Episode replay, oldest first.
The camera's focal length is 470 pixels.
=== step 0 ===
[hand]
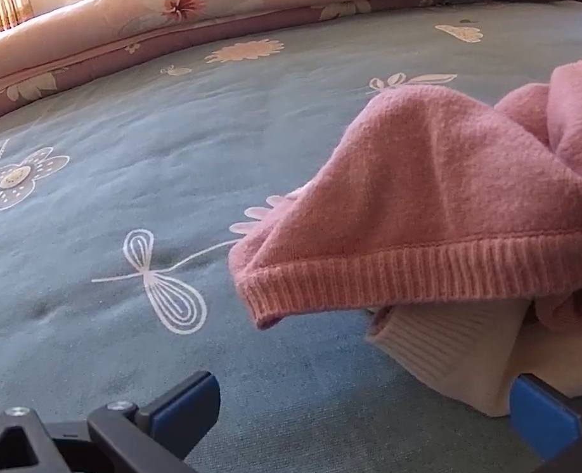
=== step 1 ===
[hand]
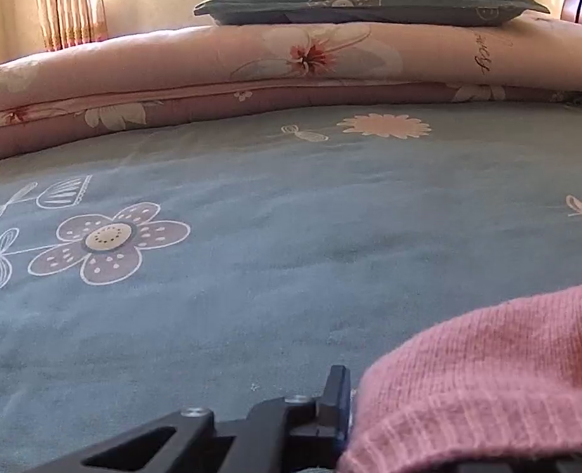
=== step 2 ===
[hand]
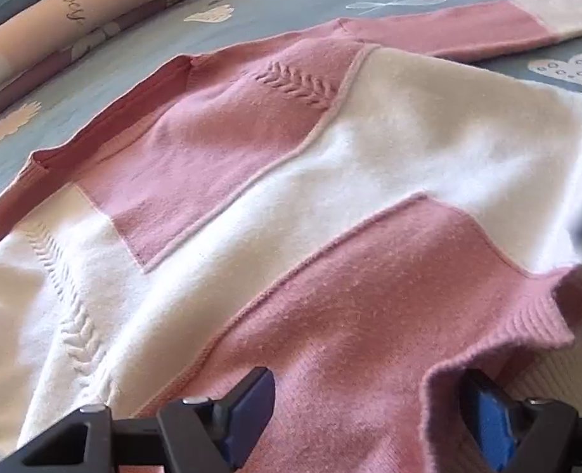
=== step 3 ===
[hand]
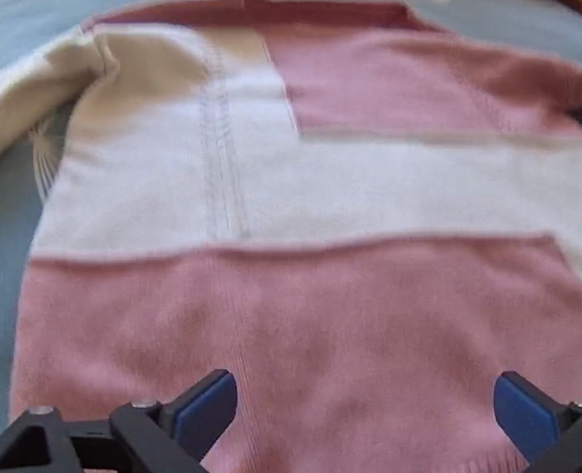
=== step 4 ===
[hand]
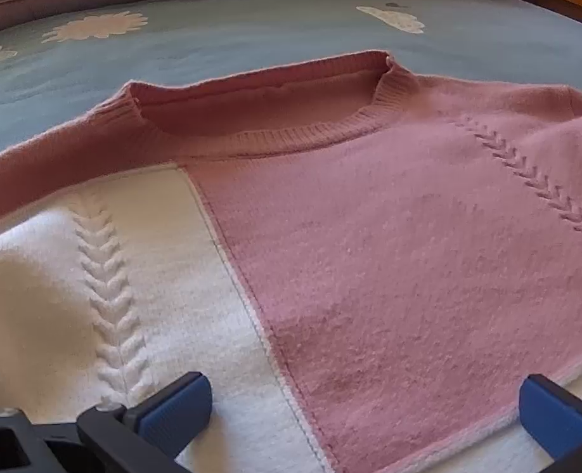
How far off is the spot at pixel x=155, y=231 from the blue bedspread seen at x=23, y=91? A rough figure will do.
0.28 metres
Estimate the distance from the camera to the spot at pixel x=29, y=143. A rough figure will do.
0.22 metres
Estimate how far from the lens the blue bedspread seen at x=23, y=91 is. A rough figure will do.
0.38 metres
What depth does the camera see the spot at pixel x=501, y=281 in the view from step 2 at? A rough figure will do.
0.20 metres
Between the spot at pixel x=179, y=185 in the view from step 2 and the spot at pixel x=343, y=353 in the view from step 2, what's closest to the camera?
the spot at pixel x=343, y=353 in the view from step 2
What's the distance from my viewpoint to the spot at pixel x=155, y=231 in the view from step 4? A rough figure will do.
0.21 metres
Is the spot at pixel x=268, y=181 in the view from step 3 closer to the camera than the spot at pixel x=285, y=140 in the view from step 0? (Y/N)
Y
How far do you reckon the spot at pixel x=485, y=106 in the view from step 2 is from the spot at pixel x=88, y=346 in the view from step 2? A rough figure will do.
0.27 metres
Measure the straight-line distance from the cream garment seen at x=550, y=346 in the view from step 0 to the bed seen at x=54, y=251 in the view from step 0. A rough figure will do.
0.40 metres
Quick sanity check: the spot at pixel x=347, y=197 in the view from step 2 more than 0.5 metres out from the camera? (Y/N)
N
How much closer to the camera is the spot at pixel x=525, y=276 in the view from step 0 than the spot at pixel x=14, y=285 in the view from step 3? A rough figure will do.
0.05 metres
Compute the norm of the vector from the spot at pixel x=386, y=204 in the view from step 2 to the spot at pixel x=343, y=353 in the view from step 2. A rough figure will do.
0.09 metres
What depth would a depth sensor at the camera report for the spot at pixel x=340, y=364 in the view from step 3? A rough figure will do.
0.19 metres
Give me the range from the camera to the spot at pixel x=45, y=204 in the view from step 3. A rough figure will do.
0.24 metres
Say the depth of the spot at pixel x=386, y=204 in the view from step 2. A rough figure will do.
0.25 metres
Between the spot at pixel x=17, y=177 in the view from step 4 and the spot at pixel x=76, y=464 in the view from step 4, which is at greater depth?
the spot at pixel x=17, y=177 in the view from step 4
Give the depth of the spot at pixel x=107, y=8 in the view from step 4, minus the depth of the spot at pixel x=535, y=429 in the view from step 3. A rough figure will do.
0.53 metres
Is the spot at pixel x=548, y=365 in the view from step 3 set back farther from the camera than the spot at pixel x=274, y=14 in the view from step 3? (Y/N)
N
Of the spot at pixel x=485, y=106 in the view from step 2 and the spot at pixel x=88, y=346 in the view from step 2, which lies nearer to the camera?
the spot at pixel x=88, y=346 in the view from step 2
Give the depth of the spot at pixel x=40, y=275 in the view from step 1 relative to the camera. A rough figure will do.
0.42 metres
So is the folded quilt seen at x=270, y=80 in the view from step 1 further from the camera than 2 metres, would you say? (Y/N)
N
